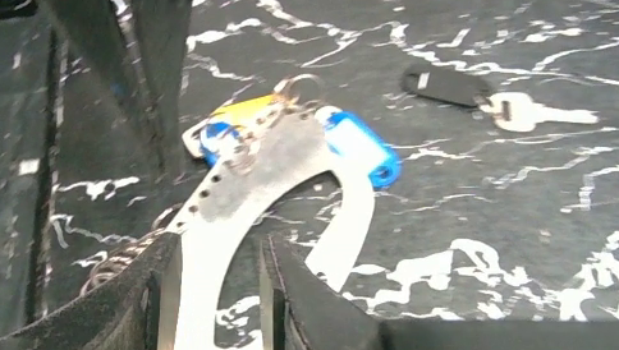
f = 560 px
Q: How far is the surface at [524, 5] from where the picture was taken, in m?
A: around 0.357 m
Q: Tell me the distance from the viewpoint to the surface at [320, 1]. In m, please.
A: around 0.353 m
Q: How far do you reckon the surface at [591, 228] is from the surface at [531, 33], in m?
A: around 0.126 m
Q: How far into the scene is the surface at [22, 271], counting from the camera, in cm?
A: around 25.9 cm
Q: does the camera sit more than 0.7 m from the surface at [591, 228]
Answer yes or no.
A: no
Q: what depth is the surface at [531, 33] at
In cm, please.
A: around 34.6 cm
